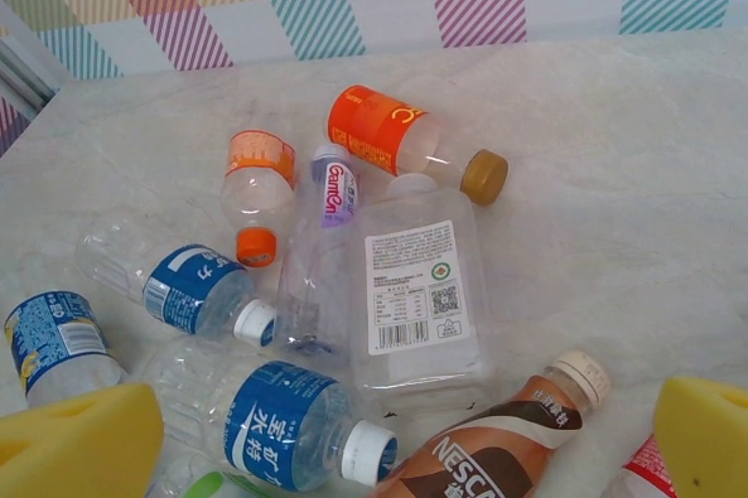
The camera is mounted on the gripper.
sideways alignment to the white label seen at [416, 288] (mm; positive means right): 9
the orange-labelled bottle seen at [391, 133] lateral offset from the fingertips (mm; positive means right): -8
jaw tips to the orange-labelled bottle seen at [391, 133] forward along the gripper's pointing direction (mm): 307
the white label seen at [416, 288] range from camera (mm): 305
